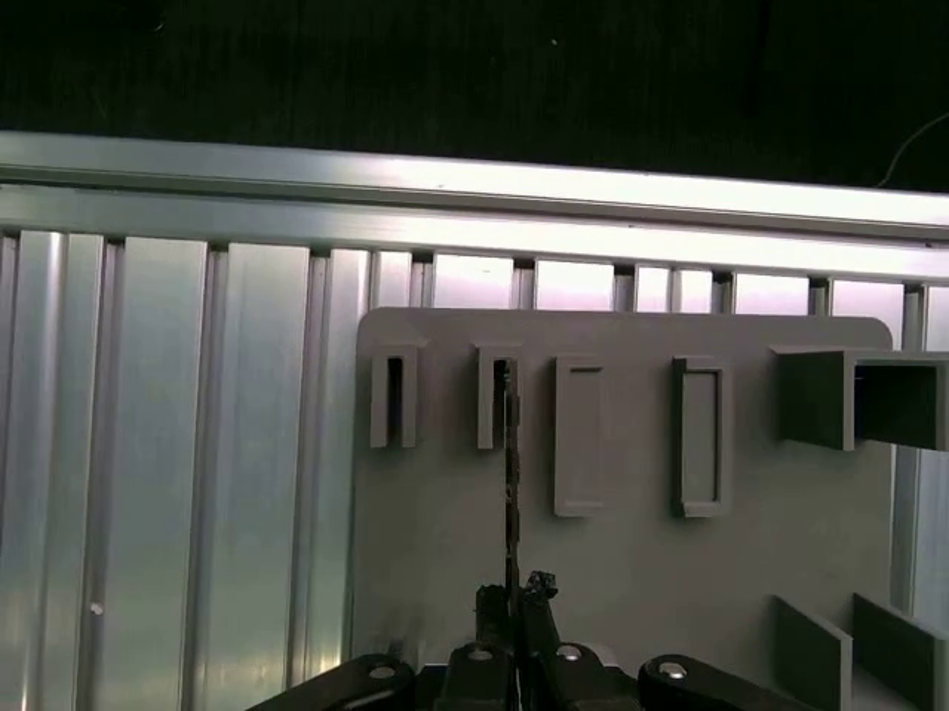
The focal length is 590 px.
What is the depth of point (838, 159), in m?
1.08
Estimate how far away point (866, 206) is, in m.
0.23
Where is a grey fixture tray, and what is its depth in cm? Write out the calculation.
Location: (722, 541)
Edge pixels: (355, 503), (889, 514)
Span in pixels = sqrt((889 - 355)**2 + (514 - 503)**2) = 534 px
Physical span ~ 20.8 cm
Depth = focal length * physical span / span in pixels = 590 * 20.8 / 534 = 23.0 cm
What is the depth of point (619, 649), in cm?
22.5
